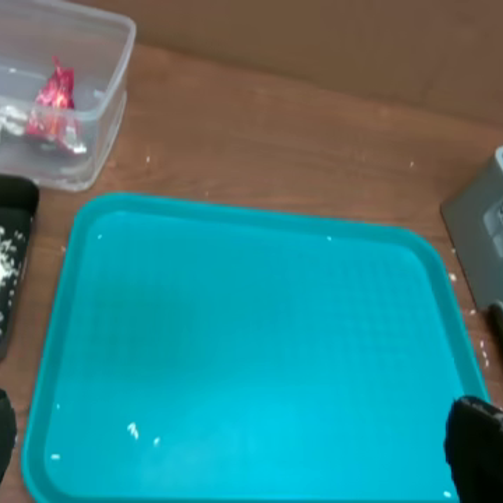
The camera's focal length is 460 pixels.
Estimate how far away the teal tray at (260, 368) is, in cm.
44.3
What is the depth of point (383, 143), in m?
0.66
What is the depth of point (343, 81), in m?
0.70
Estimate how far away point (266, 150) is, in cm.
59.4
